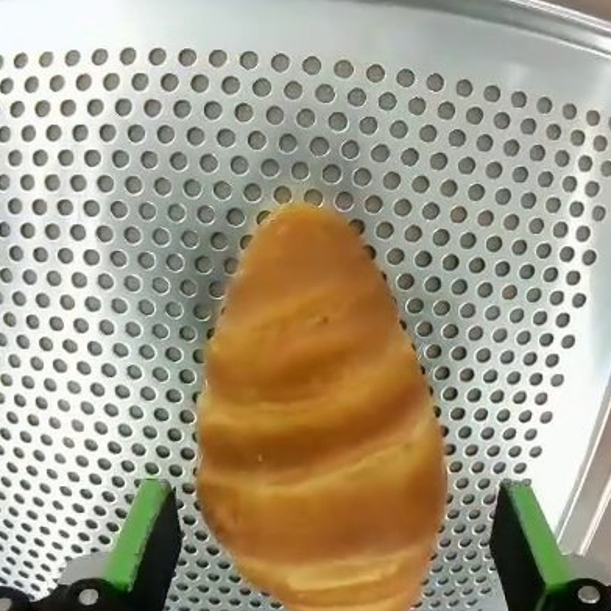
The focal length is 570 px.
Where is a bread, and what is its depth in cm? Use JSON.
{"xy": [320, 418], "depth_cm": 12.8}
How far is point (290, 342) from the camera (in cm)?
12.8
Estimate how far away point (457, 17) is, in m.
0.132
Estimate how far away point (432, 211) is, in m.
0.153
